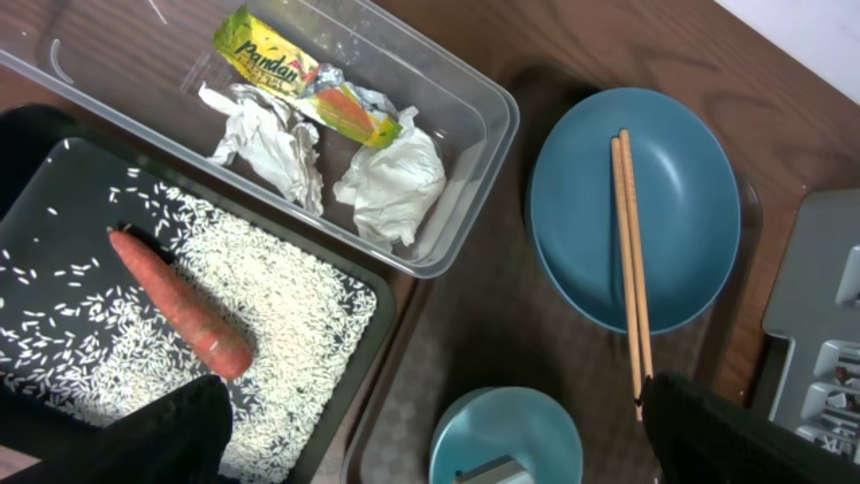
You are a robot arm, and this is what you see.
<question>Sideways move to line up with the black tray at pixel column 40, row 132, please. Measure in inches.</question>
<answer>left: 10.1 in</answer>
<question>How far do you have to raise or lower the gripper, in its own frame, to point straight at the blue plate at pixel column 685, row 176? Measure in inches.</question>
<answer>down: 2.0 in</answer>
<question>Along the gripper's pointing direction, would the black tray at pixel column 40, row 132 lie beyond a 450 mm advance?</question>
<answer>no</answer>
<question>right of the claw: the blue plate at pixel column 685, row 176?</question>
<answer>yes</answer>
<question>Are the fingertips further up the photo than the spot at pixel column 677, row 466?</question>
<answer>yes</answer>
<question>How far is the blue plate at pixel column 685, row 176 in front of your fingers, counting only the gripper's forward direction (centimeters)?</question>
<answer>31.7 cm</answer>
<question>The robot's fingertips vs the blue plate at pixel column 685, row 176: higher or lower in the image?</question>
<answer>lower</answer>
